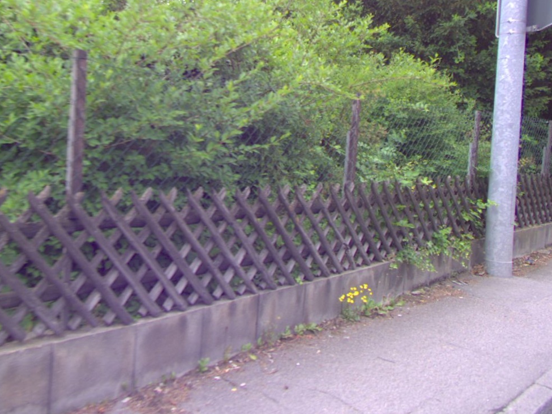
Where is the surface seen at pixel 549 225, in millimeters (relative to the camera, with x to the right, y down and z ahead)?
(3545, 191, 8327)

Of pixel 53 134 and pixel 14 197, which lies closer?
pixel 14 197

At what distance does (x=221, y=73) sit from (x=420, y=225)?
2547mm

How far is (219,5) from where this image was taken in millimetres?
2995

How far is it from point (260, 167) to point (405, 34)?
15.7 ft

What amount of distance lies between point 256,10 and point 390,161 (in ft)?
10.7

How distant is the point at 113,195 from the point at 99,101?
606mm

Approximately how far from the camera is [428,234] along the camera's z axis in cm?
580

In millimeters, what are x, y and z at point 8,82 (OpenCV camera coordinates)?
(-1558, -691, 3028)

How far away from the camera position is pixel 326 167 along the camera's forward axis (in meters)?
5.63

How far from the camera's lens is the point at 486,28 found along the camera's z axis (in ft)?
27.9

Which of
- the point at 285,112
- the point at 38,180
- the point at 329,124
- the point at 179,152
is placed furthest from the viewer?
the point at 329,124

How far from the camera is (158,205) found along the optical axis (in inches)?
141

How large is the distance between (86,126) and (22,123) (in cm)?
38

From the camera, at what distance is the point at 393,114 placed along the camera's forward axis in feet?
23.2

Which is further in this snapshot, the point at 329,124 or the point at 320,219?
the point at 329,124

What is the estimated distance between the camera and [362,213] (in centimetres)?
501

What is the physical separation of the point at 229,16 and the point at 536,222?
5.96 meters

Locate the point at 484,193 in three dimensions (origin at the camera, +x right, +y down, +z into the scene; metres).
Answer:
(2.26, -0.17, 6.79)

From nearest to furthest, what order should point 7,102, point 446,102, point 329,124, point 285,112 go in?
point 7,102
point 285,112
point 329,124
point 446,102

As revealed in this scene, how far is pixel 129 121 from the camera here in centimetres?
319

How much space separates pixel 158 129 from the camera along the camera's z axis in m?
3.50

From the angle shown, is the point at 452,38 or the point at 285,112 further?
the point at 452,38
